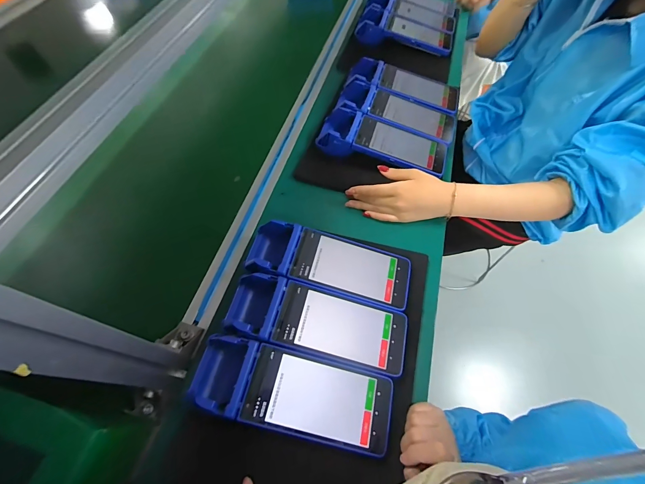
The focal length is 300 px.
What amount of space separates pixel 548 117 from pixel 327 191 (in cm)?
44.8

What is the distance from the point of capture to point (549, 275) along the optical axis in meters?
1.256

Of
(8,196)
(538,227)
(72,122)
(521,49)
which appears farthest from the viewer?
(538,227)

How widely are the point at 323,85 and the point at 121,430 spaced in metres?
0.694

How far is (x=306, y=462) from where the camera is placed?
342 mm

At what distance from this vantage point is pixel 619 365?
3.630 feet

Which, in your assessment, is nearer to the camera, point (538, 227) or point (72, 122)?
point (72, 122)

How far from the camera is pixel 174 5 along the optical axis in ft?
1.338

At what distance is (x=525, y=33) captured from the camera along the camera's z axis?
59.6cm

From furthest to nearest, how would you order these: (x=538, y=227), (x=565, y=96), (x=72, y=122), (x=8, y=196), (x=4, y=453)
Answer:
(x=538, y=227), (x=565, y=96), (x=72, y=122), (x=8, y=196), (x=4, y=453)

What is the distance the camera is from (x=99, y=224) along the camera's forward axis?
0.540m

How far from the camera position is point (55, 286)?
1.536 feet

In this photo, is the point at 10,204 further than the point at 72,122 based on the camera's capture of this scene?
No

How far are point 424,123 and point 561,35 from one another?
310mm

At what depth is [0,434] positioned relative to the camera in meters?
0.235

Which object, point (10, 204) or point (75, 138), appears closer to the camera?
point (10, 204)

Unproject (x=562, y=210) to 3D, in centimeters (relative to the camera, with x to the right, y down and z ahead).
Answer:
(39.3, -5.1, 48.4)

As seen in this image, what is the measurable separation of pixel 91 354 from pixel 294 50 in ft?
2.940

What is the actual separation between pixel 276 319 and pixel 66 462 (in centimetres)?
21.0

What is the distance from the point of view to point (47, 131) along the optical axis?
11.66 inches

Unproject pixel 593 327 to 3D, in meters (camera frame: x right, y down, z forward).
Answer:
(1.062, 0.337, 1.163)

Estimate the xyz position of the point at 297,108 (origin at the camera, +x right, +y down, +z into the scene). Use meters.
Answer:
(-0.053, -0.285, 0.634)

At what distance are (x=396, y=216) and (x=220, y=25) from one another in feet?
2.630
